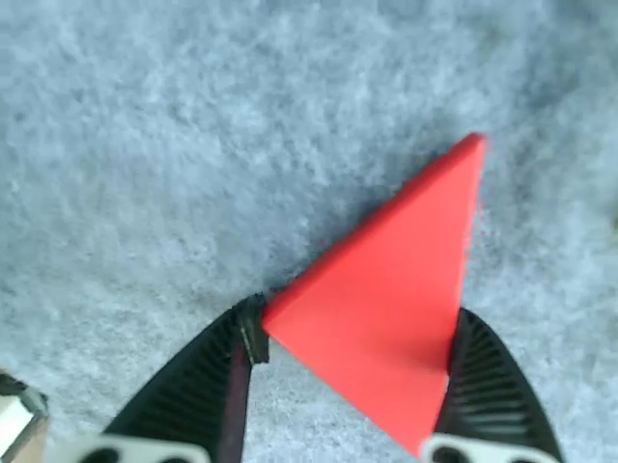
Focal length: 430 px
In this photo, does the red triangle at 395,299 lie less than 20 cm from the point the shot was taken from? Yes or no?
Yes.
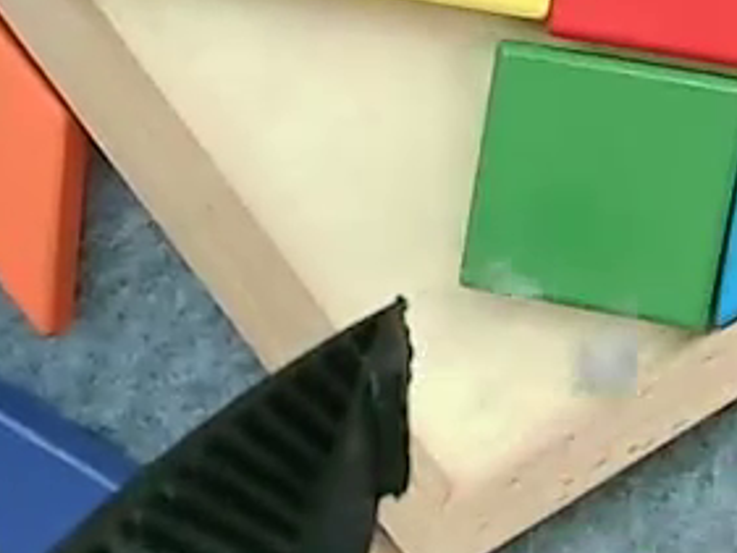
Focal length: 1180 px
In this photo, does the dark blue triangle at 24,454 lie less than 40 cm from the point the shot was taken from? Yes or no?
Yes.
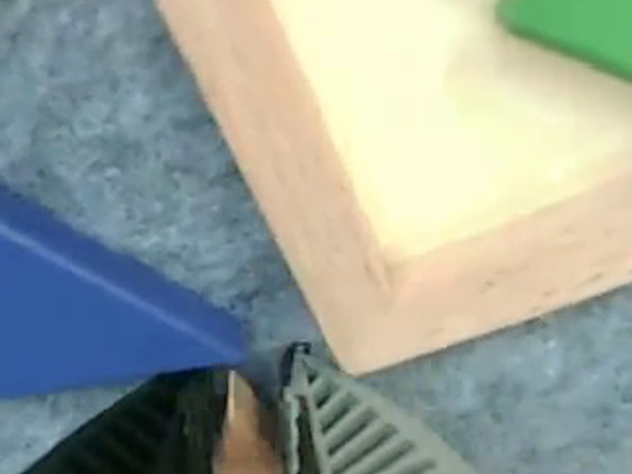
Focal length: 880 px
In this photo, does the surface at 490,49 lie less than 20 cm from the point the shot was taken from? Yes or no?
Yes.
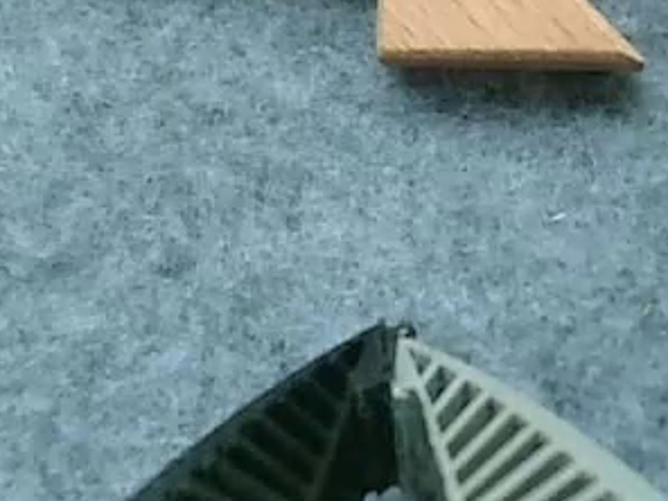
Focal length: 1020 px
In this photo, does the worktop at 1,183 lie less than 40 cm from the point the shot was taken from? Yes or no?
Yes.
